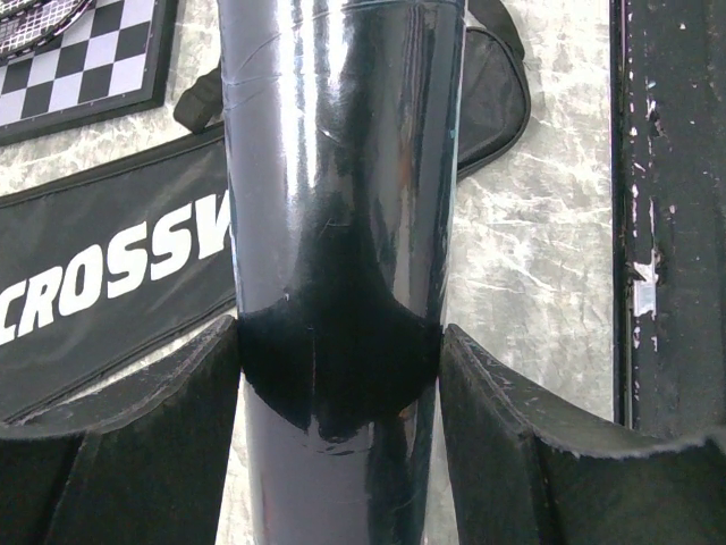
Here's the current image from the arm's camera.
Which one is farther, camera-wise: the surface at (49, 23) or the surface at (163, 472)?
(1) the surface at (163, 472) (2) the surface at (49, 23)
2
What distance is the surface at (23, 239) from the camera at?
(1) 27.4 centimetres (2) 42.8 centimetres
2
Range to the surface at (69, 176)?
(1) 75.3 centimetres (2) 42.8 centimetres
2
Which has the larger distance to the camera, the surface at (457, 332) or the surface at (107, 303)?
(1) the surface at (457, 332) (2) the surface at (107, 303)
2
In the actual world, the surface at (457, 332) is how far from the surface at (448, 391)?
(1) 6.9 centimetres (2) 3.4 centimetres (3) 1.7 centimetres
3
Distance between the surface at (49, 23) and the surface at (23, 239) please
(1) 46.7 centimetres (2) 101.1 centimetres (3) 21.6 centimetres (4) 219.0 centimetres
3
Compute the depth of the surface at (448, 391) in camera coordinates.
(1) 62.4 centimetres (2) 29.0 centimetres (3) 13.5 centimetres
3
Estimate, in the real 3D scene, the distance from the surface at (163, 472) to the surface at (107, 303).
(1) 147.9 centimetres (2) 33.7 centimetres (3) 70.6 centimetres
2
